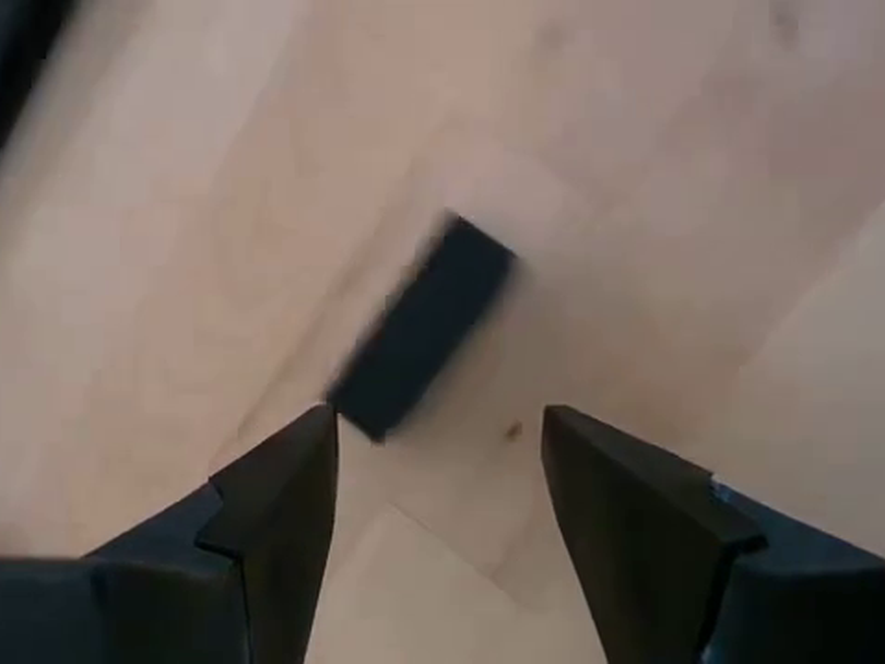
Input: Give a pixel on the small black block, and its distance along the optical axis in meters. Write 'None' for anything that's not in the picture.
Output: (423, 329), 0.145m
